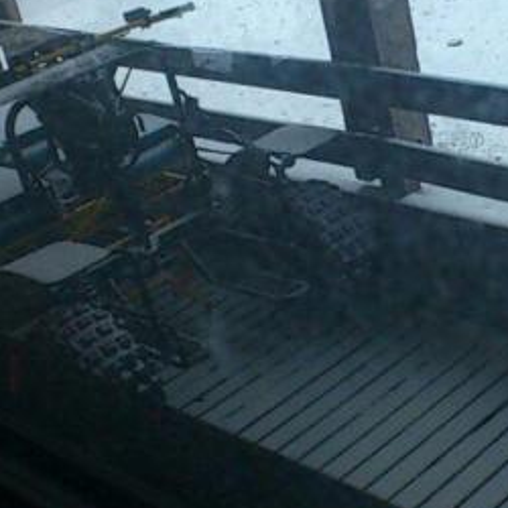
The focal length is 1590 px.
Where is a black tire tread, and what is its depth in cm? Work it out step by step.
Position in the image: (104, 346)
Edge pixels: (53, 309), (163, 397)
Size in pixels = √((163 - 53)² + (397 - 309)²) = 141 px
Actual size ≈ 41.3 cm
Depth = focal length · actual size / size in pixels = 1590 · 41.3 / 141 = 465.7 cm
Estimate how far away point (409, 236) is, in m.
5.26
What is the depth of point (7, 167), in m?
5.19
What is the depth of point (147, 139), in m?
5.42
